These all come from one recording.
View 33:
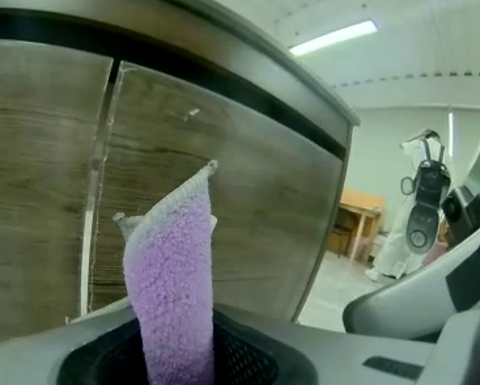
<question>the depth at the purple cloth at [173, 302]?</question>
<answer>5.8 cm</answer>
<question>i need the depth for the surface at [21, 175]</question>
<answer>9.0 cm</answer>
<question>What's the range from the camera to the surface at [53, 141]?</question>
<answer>10.4 cm</answer>
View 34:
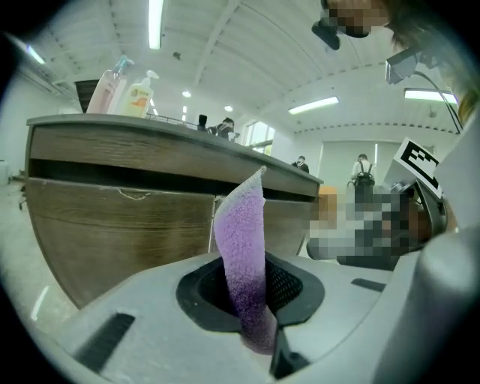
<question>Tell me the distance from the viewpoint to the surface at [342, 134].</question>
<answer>273.4 cm</answer>
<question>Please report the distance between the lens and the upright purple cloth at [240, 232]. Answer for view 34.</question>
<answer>6.6 cm</answer>
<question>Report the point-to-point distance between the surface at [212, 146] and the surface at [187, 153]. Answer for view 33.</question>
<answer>2.8 cm</answer>
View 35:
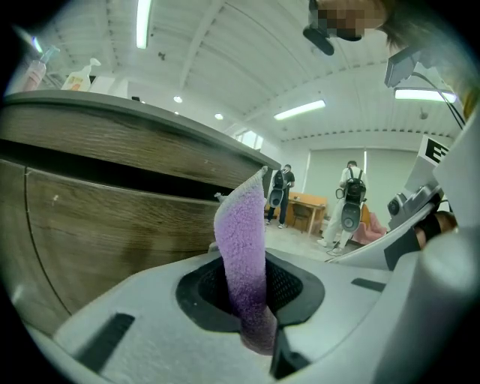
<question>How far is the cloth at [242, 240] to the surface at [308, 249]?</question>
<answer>209.7 cm</answer>
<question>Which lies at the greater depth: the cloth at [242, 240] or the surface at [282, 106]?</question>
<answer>the surface at [282, 106]</answer>
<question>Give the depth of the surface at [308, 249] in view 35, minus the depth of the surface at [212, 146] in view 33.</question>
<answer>142.1 cm</answer>
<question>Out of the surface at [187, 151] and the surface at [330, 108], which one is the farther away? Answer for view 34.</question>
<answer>the surface at [330, 108]</answer>
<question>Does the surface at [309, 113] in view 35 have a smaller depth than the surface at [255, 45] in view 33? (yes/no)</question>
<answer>no</answer>
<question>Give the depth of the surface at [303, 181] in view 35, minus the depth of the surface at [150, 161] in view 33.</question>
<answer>335.5 cm</answer>
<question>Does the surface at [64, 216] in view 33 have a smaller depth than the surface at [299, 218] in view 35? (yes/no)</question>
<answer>yes</answer>
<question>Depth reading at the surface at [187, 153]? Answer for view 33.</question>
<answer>18.0 cm</answer>
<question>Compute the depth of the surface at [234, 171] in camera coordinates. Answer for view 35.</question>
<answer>16.6 cm</answer>
